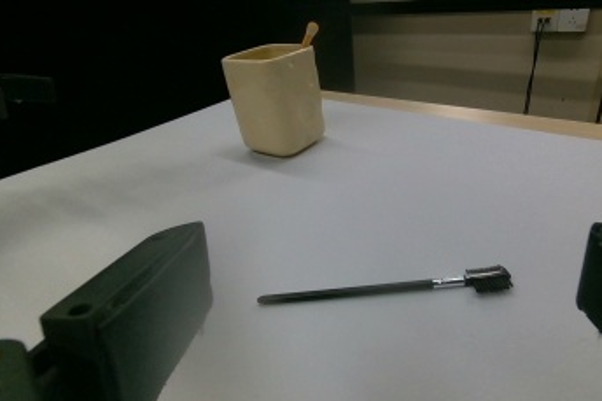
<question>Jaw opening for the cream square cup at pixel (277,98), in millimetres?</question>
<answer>It measures about 97 mm.</answer>
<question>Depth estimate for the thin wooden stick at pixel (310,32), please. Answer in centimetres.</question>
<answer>I'd estimate 41.8 cm.</answer>
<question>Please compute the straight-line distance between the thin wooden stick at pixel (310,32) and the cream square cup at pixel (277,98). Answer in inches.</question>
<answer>Straight line: 3.4 in.</answer>
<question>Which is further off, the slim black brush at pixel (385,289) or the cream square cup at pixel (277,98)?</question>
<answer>Farther: the cream square cup</answer>
